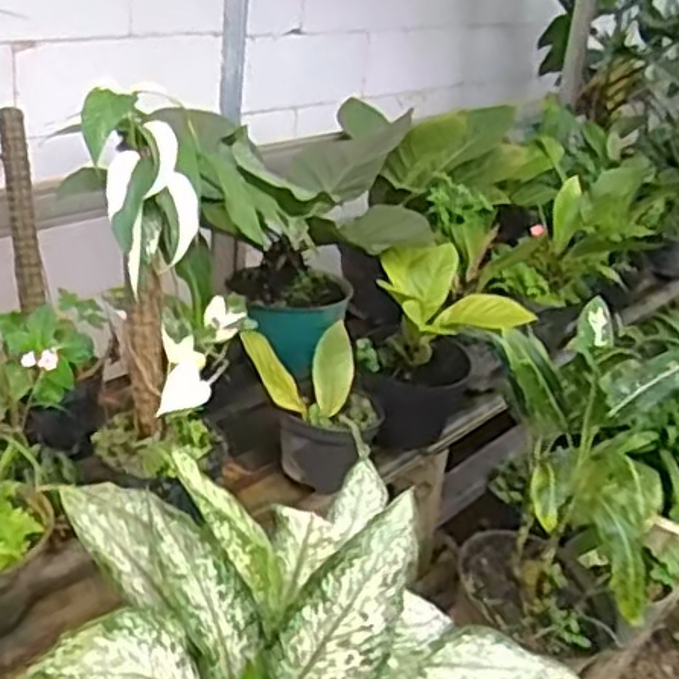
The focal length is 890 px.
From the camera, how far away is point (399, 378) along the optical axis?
1.484 m

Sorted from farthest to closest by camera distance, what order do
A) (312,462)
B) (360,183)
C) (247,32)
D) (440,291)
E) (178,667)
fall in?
(247,32) > (360,183) > (440,291) > (312,462) > (178,667)

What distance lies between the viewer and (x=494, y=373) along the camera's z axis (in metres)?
1.686

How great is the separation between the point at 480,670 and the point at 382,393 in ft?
2.305

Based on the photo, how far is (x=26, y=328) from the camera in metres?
1.179

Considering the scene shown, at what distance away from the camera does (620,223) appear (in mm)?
2175

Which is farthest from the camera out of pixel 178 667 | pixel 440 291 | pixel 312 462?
pixel 440 291

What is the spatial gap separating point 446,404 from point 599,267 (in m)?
0.592

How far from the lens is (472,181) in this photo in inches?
77.11

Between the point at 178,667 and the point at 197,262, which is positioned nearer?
the point at 178,667

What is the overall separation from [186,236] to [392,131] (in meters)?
0.822

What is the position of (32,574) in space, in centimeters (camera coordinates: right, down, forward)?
(-35.4, 27.0, 101.4)

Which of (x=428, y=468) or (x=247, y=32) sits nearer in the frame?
(x=428, y=468)

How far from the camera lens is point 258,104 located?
93.15 inches

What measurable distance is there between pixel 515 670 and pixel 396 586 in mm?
138

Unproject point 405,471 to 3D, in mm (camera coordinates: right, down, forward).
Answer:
(110, 223, 1562)

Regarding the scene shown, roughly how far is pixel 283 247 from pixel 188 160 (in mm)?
555

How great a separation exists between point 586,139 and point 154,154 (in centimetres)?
196.8

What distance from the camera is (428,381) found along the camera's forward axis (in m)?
1.511

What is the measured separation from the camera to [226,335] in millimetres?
1169

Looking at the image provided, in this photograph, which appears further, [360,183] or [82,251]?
[360,183]

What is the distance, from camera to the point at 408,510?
2.372 ft

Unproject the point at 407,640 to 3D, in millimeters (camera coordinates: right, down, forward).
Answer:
(54, 249, 773)
